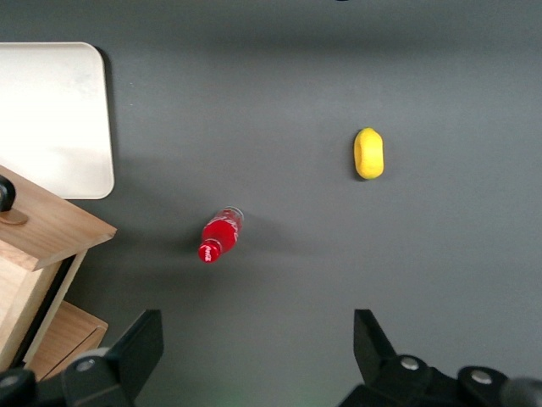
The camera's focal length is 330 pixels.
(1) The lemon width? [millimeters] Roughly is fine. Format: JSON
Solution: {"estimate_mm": 54}
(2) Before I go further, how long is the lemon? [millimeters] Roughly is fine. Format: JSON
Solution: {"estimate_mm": 88}
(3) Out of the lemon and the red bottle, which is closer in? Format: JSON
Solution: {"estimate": "red bottle"}
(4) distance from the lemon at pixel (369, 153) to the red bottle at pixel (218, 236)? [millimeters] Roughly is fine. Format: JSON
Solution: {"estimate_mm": 277}
